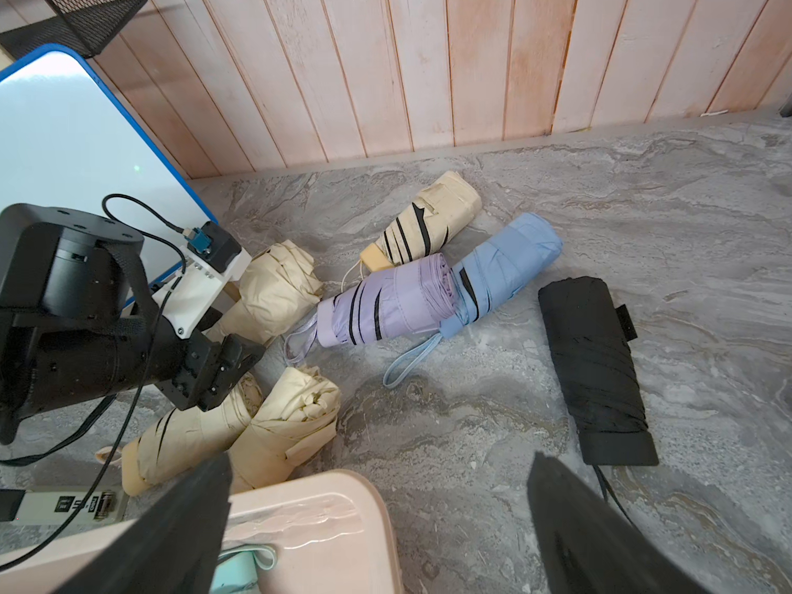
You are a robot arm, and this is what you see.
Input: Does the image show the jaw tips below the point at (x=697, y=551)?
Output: no
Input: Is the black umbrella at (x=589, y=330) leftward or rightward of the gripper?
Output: right
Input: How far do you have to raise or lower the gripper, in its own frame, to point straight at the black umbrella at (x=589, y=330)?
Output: down by 3.8 in
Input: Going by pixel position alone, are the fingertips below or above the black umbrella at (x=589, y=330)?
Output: below
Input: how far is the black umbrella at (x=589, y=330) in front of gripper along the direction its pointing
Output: 8.1 in
